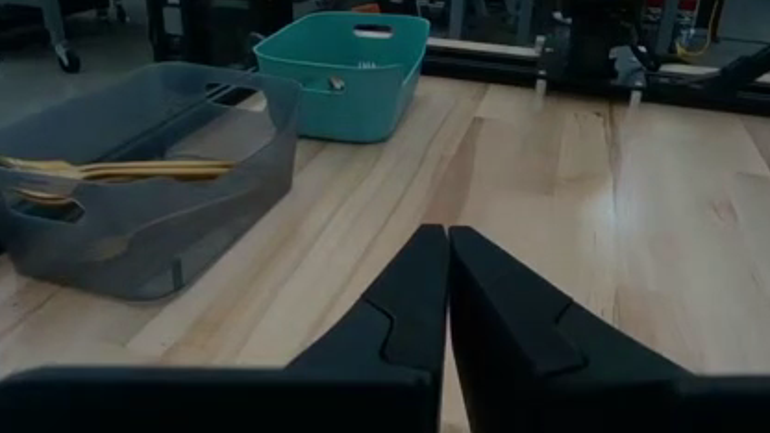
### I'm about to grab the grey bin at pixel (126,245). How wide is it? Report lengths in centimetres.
19.9 centimetres

